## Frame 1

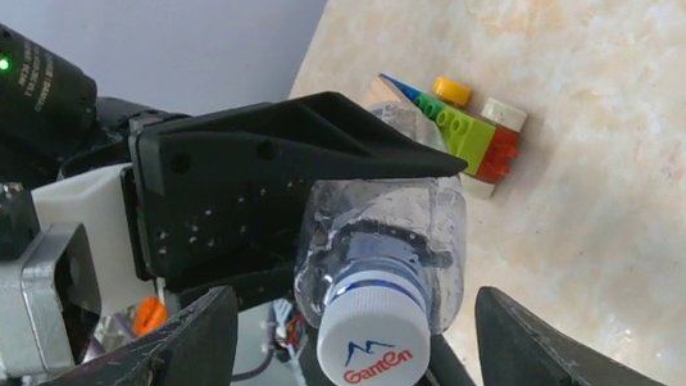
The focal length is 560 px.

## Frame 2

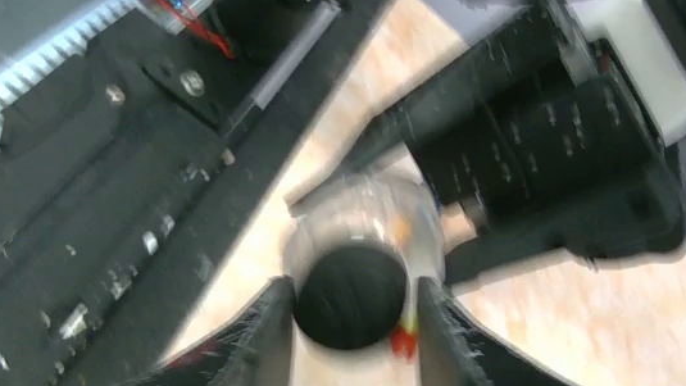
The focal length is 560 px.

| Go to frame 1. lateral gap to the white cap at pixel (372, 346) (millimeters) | right by 4 |
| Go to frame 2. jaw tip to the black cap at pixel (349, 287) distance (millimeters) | 12 |
